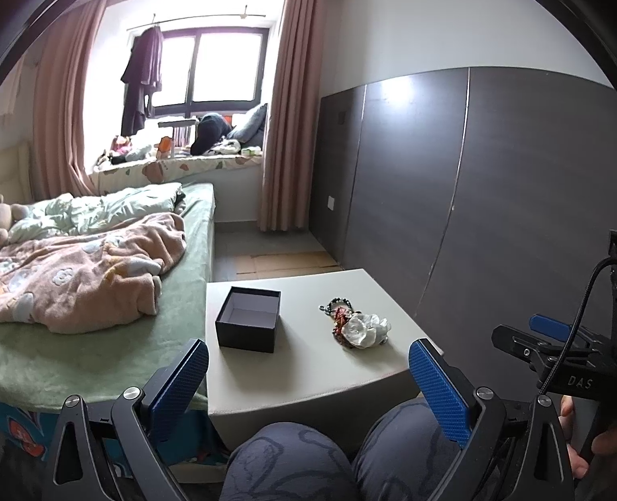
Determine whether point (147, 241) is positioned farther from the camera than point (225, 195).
No.

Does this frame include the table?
Yes.

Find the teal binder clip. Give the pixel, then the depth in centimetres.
This photo doesn't show any teal binder clip.

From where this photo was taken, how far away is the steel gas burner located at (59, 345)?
I can't spot any steel gas burner.

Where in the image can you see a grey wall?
(506, 190)

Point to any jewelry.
(355, 325)

